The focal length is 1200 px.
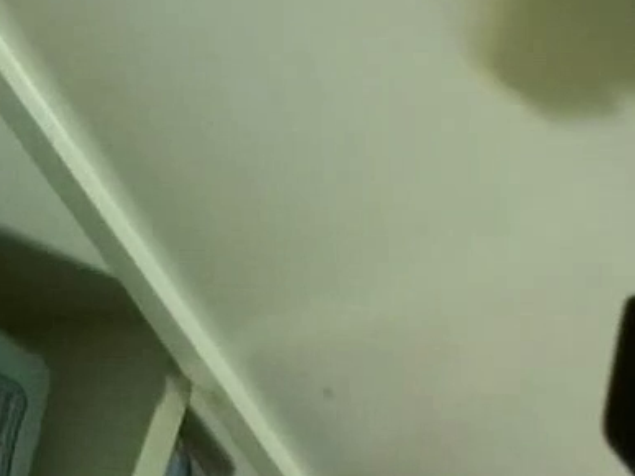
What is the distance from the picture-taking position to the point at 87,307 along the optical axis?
582 millimetres

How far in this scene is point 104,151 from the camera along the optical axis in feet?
1.441

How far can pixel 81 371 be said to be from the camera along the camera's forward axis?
56.9 centimetres

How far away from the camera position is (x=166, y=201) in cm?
44.9

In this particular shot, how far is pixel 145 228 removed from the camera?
0.465 meters

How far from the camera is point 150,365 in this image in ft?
1.829

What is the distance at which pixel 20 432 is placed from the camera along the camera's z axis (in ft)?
1.725

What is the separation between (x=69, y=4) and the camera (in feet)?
1.287
